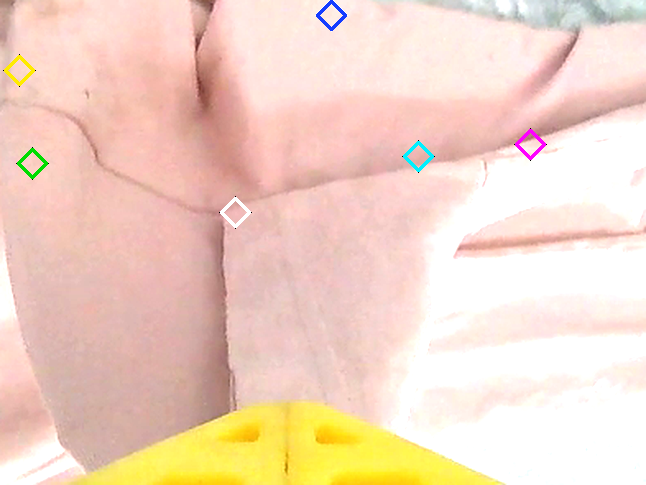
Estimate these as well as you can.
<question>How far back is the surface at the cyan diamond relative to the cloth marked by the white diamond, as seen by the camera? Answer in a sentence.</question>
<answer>With the cloth marked by the white diamond set to zero depth, the surface at the cyan diamond sits at 1.8 in.</answer>
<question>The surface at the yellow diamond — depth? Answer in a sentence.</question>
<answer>The range from the camera to the surface at the yellow diamond is 8.4 in.</answer>
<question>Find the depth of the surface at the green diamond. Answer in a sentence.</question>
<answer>From the viewpoint of this photo, the surface at the green diamond is 8.7 in away.</answer>
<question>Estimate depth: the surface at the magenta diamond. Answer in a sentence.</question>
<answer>The picture puts the surface at the magenta diamond at a depth of 13.1 in.</answer>
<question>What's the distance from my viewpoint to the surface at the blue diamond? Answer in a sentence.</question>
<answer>The surface at the blue diamond is at a depth of 11.7 in.</answer>
